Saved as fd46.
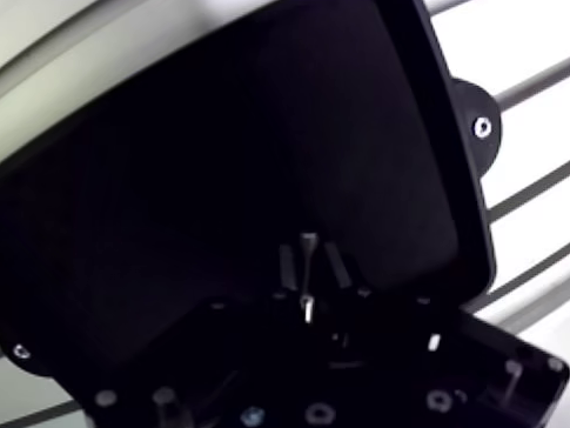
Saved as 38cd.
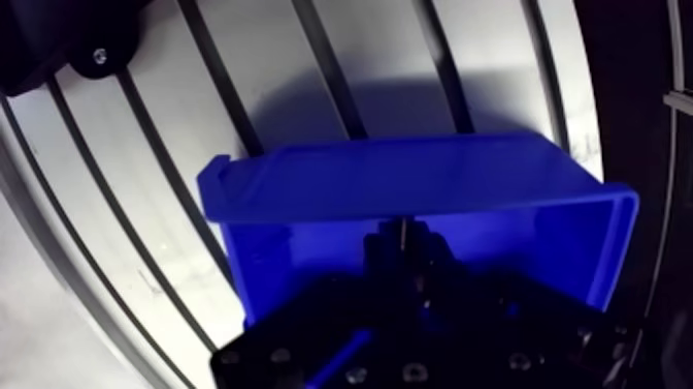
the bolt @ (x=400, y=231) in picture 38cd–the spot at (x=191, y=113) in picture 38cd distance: 4.6 in.
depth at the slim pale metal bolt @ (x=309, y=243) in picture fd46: 6.8 in.
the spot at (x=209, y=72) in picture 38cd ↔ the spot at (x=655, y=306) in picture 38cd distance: 80.6 in.
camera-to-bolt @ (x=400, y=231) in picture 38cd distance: 6.5 in.
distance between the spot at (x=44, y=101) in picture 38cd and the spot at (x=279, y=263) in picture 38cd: 6.8 in.
